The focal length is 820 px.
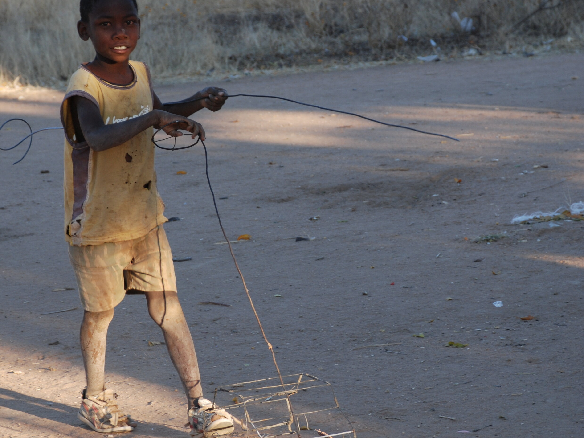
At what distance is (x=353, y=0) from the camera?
16.9 m

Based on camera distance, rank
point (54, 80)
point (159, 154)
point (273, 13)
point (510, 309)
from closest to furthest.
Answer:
point (510, 309)
point (159, 154)
point (54, 80)
point (273, 13)

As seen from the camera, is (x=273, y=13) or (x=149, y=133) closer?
(x=149, y=133)

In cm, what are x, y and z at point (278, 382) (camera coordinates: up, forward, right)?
(-73, 365, -6)

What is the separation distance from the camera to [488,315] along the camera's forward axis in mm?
4255

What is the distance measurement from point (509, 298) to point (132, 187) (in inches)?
89.0

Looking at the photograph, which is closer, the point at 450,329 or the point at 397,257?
the point at 450,329

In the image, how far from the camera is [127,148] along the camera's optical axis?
10.2 ft

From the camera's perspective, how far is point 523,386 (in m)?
3.44

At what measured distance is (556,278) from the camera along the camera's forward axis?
15.2 ft

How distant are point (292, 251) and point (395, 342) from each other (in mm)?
1736

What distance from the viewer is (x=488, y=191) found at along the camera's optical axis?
660 cm

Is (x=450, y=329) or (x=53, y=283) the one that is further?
(x=53, y=283)

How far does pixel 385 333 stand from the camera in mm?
4158

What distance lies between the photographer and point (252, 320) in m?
4.49

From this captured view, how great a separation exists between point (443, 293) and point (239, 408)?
159 centimetres

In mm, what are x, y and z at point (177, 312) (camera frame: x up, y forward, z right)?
(-374, 3298, -457)

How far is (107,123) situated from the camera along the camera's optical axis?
10.0 feet

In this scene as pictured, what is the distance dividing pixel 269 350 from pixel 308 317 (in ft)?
1.51

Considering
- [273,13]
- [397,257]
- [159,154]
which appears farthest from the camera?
[273,13]

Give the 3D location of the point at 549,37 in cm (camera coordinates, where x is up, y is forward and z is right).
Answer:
(335, 1508, 475)

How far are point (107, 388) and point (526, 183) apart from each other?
4211mm

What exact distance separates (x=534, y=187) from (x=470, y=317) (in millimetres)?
2570
